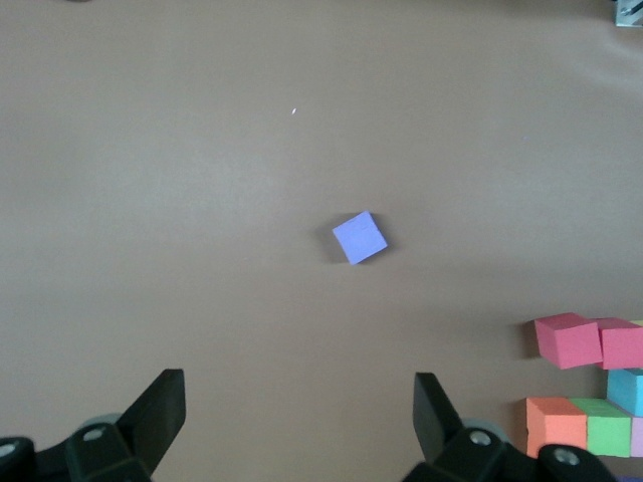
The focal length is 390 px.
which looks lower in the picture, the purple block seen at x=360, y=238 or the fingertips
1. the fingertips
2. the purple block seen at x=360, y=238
1
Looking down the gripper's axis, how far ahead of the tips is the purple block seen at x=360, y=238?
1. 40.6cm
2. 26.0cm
1
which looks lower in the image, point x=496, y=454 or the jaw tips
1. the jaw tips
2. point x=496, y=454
2
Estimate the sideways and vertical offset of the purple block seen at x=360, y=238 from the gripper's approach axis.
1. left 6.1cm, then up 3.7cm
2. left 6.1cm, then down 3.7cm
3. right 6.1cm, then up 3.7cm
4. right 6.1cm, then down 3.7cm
3
